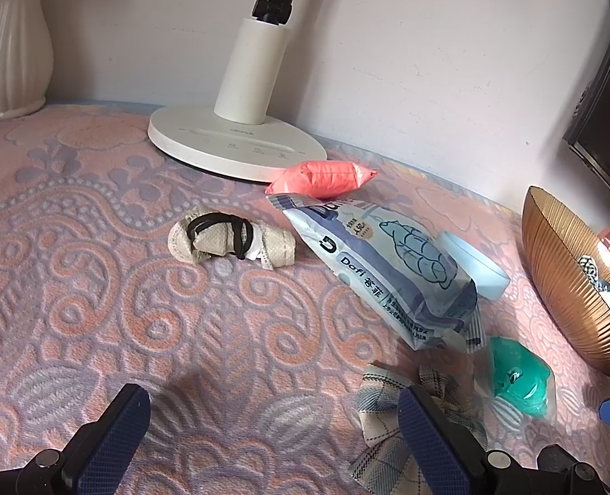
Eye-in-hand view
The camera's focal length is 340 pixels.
The z-distance from the camera to the blue-white wipes pack at (379, 267) is 16.3 cm.
Between the pink packet at (321, 179) and the spot at (480, 54), the one that lies farther from the camera is the spot at (480, 54).
The distance between the lens and the spot at (84, 358) is 10.9 cm.
The spot at (309, 147) is farther from the camera than the spot at (149, 427) by 19.5 cm.
The estimated distance from the blue-white wipes pack at (379, 267) to the pink packet at (321, 179) is 7.5 cm.
Relative to the camera, the spot at (465, 284) sits at a depth of 18.0 cm.
The camera depth at the spot at (23, 435) is 7.6 cm.
The image puts the spot at (493, 172) at a depth of 45.7 cm.
